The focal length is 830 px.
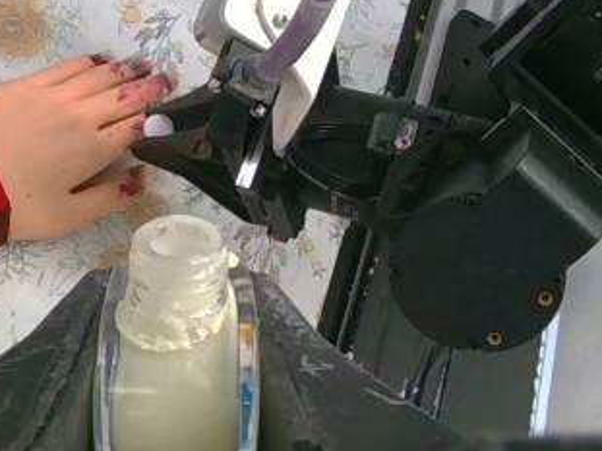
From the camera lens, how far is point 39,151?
412mm

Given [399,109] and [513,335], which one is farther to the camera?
[399,109]

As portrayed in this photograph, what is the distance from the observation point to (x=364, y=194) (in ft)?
1.171

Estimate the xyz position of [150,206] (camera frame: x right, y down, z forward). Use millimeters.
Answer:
(-87, -11, 471)

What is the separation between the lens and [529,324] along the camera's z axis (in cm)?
28.4

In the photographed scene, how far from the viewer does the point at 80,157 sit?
427mm

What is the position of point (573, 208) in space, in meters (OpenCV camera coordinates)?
(0.082, -0.006, 0.268)

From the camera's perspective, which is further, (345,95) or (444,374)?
(444,374)

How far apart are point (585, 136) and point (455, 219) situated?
82 mm

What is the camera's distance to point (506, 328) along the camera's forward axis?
0.941 feet

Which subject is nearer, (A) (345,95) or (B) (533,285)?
(B) (533,285)

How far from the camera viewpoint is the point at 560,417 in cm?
52.7

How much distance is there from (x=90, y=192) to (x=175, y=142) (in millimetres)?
67

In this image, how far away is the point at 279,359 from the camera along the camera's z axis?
0.346 feet

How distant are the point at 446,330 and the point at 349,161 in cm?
9.2

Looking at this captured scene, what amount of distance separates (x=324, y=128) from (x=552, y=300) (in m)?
0.121

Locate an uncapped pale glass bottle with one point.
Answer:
[173, 397]

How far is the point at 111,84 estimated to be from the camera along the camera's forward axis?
18.28 inches
